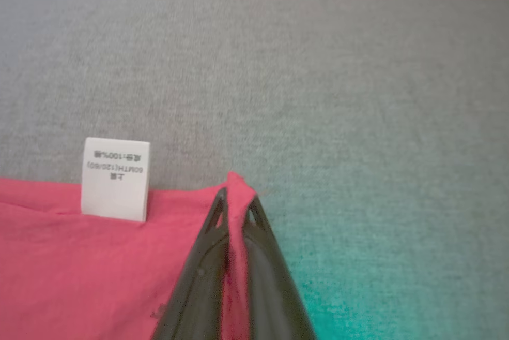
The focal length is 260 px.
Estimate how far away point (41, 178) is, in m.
0.119
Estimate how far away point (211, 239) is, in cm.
7.7
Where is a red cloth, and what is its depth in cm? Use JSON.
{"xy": [24, 269], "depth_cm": 10.1}
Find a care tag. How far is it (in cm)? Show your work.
Position in the image: (116, 158)
Endpoints: (112, 217), (118, 140)
Span in the image = √((118 - 112)² + (217 - 140)²) = 77 px
Real span ≈ 3.2 cm
Depth = focal length · real span / span in the image = 260 · 3.2 / 77 = 10.8 cm
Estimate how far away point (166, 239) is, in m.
0.103
